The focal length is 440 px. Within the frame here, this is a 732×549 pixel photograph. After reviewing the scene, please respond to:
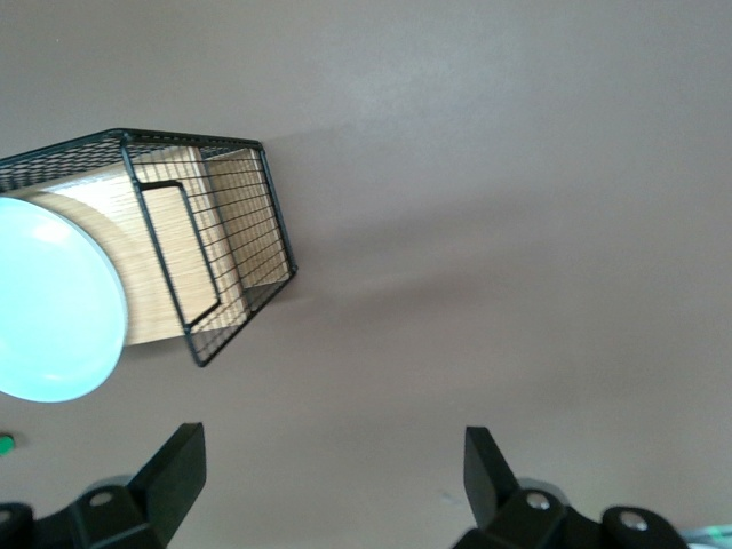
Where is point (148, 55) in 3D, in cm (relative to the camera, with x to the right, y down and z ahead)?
(-24.2, -24.3, 48.1)

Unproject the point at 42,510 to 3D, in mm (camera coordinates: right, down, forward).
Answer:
(-504, 363, 679)

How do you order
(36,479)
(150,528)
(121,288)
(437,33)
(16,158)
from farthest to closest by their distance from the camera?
(36,479) → (437,33) → (121,288) → (16,158) → (150,528)

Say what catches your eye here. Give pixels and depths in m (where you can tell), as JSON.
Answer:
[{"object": "pale blue plate", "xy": [46, 303], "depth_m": 0.394}, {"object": "wood-topped wire rack", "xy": [217, 252]}]

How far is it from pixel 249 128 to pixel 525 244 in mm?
332

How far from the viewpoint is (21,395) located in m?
0.406

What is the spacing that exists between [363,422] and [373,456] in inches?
2.10

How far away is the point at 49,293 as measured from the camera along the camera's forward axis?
0.391 meters

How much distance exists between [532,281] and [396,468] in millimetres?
305

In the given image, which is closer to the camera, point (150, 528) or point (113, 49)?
point (150, 528)

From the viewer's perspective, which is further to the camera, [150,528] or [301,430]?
[301,430]

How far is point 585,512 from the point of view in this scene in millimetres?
577

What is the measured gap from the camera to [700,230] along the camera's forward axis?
18.41 inches

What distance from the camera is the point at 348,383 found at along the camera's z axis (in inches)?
22.17

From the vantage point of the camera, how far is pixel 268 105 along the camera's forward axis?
0.482 metres

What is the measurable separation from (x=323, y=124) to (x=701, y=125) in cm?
38.7

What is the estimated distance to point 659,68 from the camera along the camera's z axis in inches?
16.98

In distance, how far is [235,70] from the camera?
0.476m
